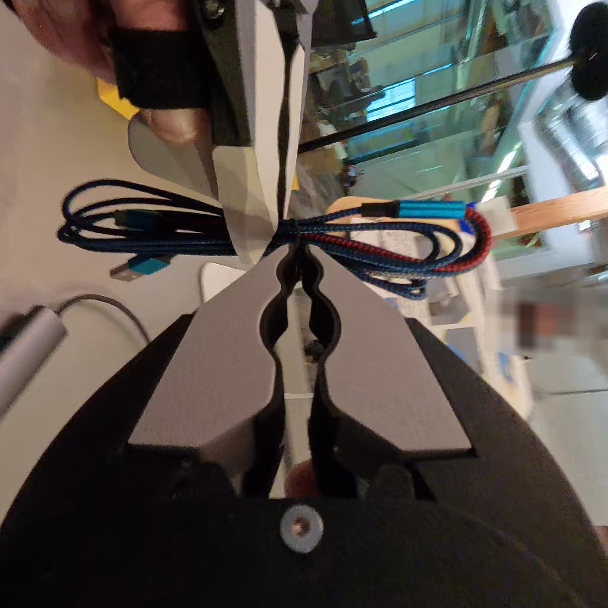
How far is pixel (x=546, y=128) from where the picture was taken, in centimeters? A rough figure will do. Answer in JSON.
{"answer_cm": 332}
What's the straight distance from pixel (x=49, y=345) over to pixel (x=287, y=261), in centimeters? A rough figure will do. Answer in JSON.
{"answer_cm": 19}
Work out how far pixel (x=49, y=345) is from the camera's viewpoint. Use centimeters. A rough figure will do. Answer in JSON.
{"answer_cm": 22}
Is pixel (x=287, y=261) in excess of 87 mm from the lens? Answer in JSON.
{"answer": true}
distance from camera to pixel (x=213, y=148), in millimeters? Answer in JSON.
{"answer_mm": 125}
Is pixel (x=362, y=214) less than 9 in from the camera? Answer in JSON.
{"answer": true}
